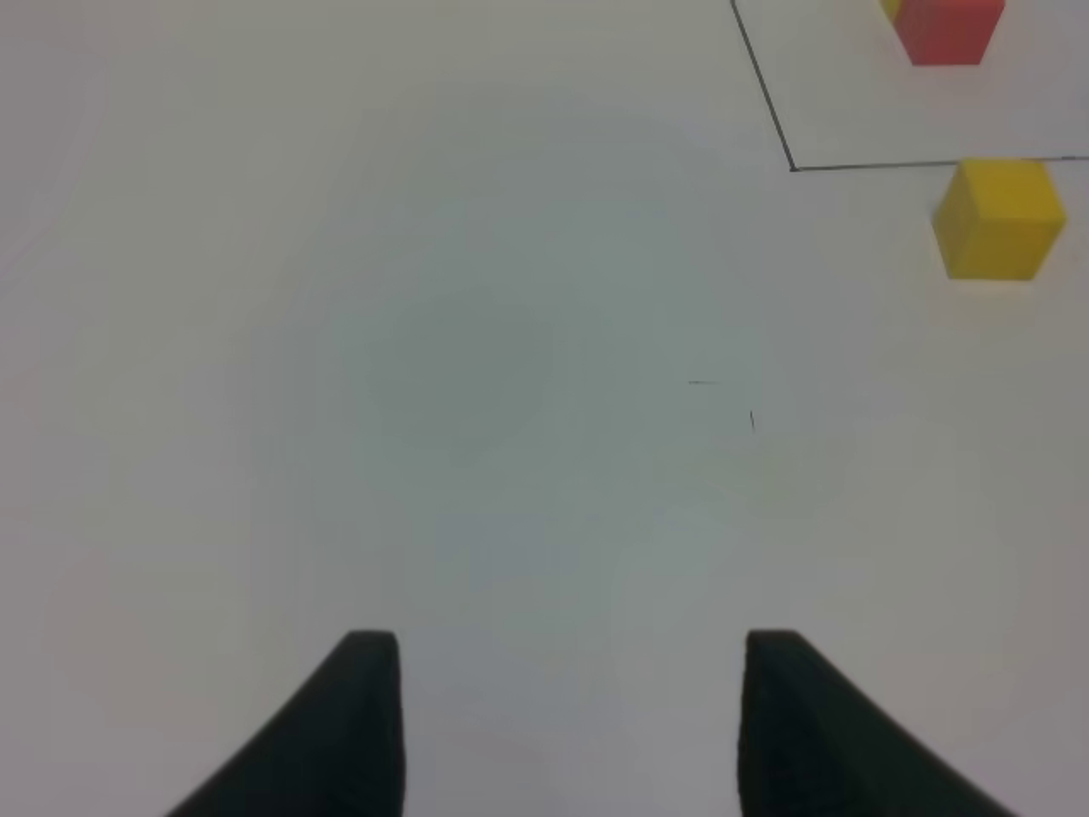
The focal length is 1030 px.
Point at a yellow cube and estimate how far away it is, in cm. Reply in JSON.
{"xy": [999, 218], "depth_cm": 38.6}
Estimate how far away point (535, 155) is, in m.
0.453
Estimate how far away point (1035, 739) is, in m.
0.284
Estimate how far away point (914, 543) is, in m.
0.325
